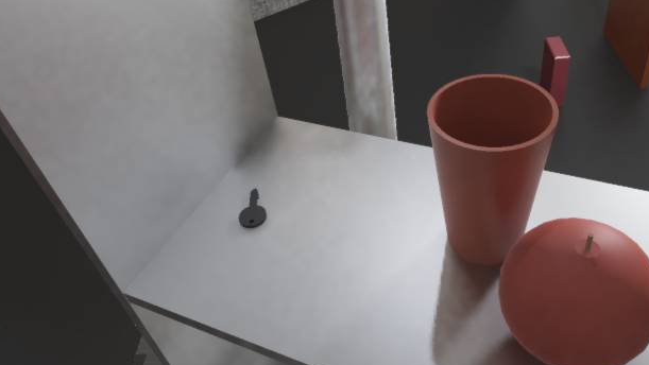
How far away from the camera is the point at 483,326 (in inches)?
13.30

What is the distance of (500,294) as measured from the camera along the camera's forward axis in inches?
11.93

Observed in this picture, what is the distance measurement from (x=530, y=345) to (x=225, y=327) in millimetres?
189

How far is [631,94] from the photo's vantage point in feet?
7.03

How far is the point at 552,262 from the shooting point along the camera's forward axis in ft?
0.90

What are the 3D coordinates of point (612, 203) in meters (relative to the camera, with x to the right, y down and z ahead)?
(0.207, 0.015, 0.390)

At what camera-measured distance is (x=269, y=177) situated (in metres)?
0.47

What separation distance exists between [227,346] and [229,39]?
28.6cm

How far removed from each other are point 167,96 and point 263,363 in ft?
1.12

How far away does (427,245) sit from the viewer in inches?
15.33

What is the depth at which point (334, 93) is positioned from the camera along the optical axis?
245.3cm

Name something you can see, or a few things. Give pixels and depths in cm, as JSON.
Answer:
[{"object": "key", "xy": [253, 212], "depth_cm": 43.6}, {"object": "cup", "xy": [490, 176], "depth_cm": 30.3}]

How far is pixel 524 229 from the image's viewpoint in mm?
356

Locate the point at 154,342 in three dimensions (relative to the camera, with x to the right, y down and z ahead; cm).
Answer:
(-13.0, 12.3, 44.7)
